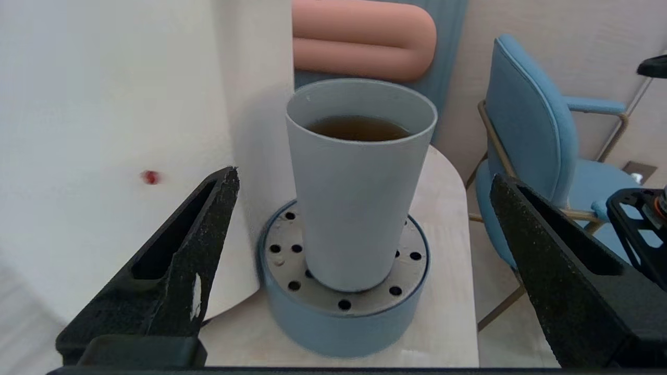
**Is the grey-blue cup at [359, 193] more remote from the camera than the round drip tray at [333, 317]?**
nope

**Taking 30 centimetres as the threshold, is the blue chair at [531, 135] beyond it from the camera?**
yep

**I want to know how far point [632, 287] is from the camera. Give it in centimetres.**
8.0 centimetres

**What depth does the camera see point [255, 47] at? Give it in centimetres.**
19.3 centimetres

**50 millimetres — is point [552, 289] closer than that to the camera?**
nope

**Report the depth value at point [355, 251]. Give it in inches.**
8.3 inches

